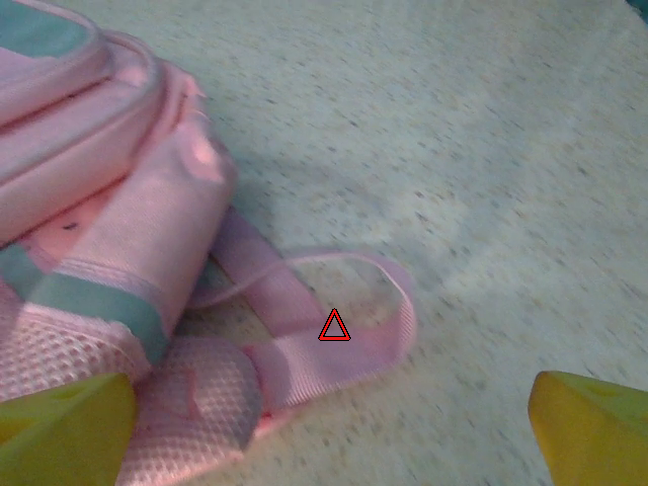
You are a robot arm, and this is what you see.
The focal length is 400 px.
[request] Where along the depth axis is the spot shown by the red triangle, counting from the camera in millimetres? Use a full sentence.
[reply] In camera coordinates, the spot shown by the red triangle has a depth of 176 millimetres.
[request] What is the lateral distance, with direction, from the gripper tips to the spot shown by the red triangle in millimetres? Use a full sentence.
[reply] The TCP must translate sideways to align with the spot shown by the red triangle, by 2 millimetres right.
